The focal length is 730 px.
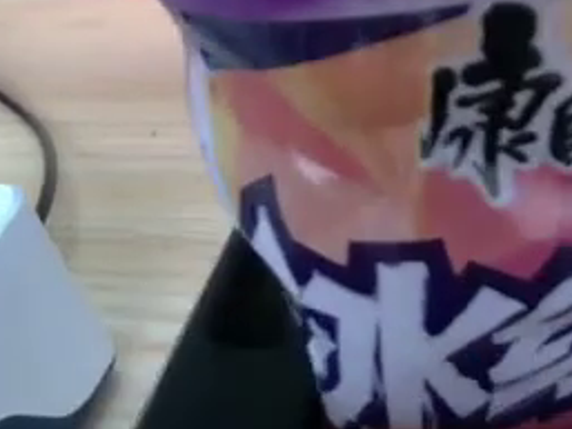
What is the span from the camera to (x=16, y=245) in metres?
0.182

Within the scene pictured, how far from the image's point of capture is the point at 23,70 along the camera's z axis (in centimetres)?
39.9

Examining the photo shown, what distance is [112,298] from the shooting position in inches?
10.16

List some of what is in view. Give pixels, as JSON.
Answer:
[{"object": "bottle", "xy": [508, 92]}]

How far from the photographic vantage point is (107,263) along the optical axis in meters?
0.272

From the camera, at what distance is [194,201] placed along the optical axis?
28.5cm

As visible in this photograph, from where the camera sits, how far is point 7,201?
18.3 centimetres

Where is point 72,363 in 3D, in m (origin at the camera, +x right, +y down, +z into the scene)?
(-0.056, 0.039, 0.202)

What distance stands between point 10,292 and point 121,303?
76 millimetres

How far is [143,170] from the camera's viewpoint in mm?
308

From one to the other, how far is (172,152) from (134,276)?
7.0cm

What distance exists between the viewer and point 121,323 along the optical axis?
0.248 m

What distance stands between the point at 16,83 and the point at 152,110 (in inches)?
3.69

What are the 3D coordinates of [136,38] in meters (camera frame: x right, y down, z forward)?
(-0.082, -0.098, 0.403)
